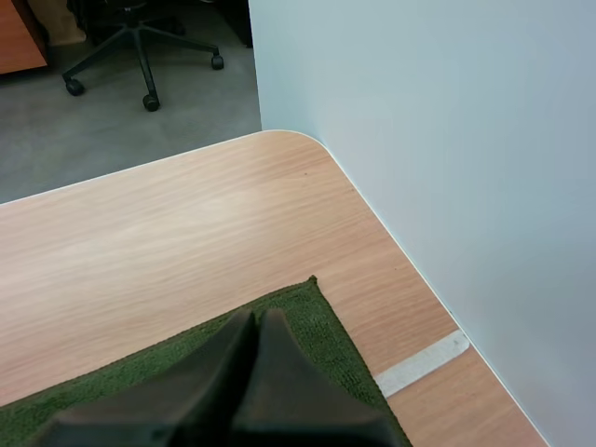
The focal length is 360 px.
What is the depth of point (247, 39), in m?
1.696
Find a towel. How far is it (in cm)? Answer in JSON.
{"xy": [329, 339], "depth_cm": 20.2}
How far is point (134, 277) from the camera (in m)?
0.224
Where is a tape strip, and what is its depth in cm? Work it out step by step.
Location: (421, 360)
Opposite edges: (417, 353), (428, 373)
Size in the image = sqrt((428 - 417)^2 + (373 - 353)^2) = 23 px
True size ≈ 1.2 cm
Distance from the camera = focal length * true size / size in the image = 360 * 1.2 / 23 = 18.8 cm
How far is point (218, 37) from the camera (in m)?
1.754
